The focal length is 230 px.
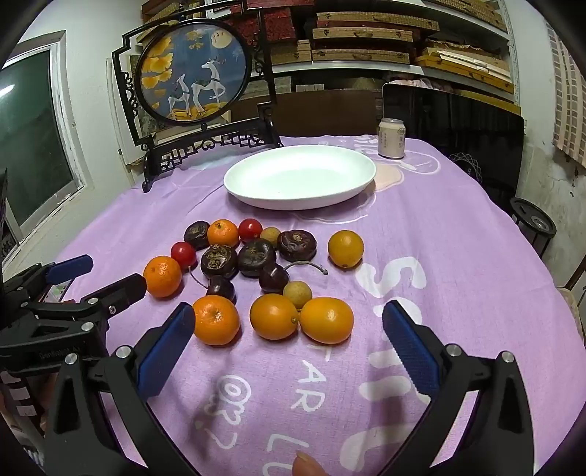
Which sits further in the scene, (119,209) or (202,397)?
(119,209)

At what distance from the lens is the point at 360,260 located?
0.212m

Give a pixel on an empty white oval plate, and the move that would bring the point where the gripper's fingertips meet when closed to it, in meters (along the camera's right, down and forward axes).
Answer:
(300, 176), offset (0.018, -0.151, 0.272)

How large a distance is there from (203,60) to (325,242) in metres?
0.538

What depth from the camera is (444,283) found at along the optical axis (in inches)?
6.94

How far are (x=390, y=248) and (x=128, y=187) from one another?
5.250 feet

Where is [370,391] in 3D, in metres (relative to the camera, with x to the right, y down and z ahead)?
(0.055, 0.104, 0.121)

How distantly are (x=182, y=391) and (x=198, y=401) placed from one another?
1.6 cm

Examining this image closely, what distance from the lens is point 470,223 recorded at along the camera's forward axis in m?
0.239

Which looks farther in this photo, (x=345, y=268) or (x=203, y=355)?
(x=345, y=268)

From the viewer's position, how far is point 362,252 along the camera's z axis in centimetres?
21.0

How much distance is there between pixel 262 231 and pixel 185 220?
0.509 ft

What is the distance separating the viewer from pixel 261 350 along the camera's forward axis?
159 mm

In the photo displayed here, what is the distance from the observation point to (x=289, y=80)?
1036mm

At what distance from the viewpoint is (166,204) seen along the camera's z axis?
0.388 metres

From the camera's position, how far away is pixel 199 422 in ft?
0.360

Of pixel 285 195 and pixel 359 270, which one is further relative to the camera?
pixel 285 195

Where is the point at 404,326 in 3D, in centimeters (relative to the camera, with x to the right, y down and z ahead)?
(5.0, 3.8, 8.3)
